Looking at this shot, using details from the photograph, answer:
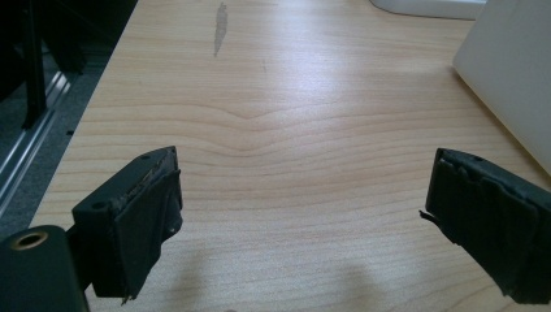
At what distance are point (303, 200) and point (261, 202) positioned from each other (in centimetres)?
1.9

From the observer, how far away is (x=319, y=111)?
17.2 centimetres

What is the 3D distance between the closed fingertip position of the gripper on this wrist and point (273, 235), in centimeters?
2.8

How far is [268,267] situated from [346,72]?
0.151 metres

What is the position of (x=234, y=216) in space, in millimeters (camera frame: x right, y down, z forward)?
(-18, 26, 121)

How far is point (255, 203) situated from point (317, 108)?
0.078 meters

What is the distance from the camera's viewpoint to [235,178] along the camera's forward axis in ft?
0.439

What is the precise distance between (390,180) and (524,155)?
0.313ft

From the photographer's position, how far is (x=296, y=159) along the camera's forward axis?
0.146 metres

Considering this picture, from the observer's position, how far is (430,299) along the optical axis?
0.107 metres

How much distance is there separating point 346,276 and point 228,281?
46 millimetres

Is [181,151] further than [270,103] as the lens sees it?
No

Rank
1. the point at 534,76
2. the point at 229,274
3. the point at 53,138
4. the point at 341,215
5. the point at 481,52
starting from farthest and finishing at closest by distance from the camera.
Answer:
the point at 53,138 > the point at 481,52 > the point at 534,76 > the point at 341,215 > the point at 229,274

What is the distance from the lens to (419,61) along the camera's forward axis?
0.746 feet

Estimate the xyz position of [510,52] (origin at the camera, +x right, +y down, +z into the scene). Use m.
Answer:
(0.147, -0.065, 0.175)

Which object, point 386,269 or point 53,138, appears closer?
point 386,269

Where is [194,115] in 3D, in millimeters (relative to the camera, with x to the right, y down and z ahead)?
(-46, -23, 158)

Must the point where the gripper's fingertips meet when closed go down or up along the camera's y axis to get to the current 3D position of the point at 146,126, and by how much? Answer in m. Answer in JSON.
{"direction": "up", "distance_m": 0.023}

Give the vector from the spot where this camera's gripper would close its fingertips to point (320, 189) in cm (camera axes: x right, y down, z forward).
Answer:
(1.2, 0.8, 2.2)

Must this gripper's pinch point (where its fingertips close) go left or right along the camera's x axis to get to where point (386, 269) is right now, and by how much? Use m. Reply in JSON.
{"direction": "right", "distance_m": 0.035}

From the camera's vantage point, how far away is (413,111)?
18.3 centimetres

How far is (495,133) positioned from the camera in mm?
179

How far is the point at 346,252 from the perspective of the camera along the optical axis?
0.116m

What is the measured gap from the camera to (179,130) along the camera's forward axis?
149 mm

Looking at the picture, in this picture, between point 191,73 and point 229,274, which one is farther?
point 191,73

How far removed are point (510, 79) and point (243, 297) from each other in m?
0.201

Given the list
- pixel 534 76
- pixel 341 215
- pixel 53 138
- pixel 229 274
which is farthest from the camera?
pixel 53 138
